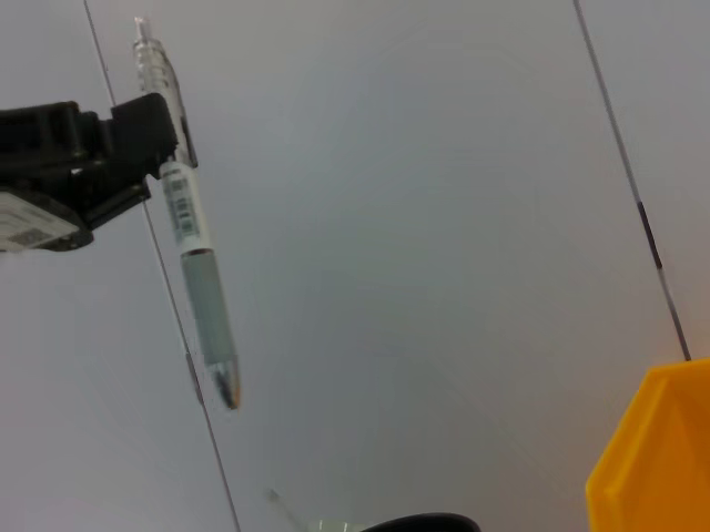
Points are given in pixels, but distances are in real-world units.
What is the distance between the spot at pixel <419, 125> and the spot at pixel <430, 274>, measured point to point? Tell me briefly.
It comes to 107mm.
From where the camera is, is the spot at pixel <520, 89> the more distant one compared to the spot at pixel <372, 316>? Reply YES or NO.
NO.
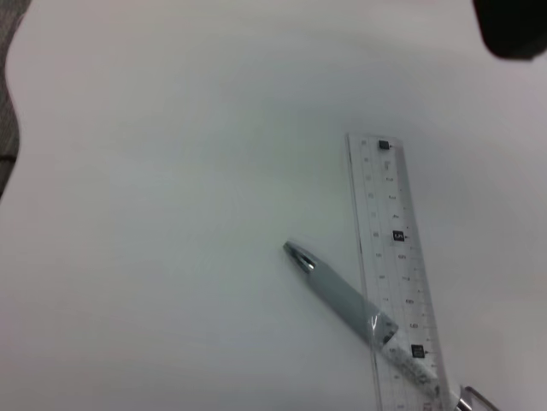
What is the distance between the spot at pixel <382, 258> and the pen at <338, 294>, measured point to point? Tell me briefly.
It comes to 30mm.
From where the camera is, is the spot at pixel <71, 202> the more distant one compared to the spot at pixel <492, 92>? Reply YES or NO.
NO.
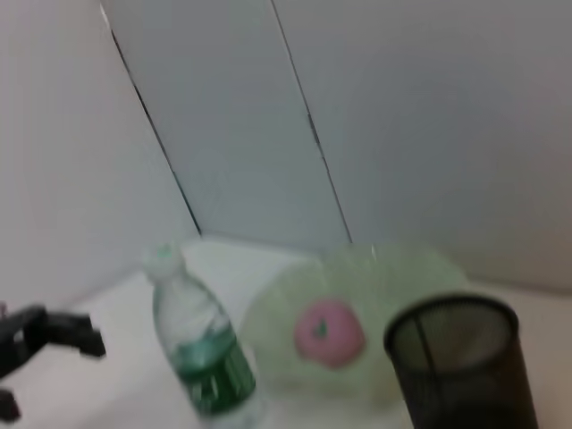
What is the distance between the bottle at <201, 358> and the spot at pixel <153, 195>, measured point to point? Tell me briefly.
It comes to 554mm.
From where the camera is, is the pen holder at <460, 358> the more distant one compared to the spot at pixel <179, 232>? Reply YES or NO.
NO.
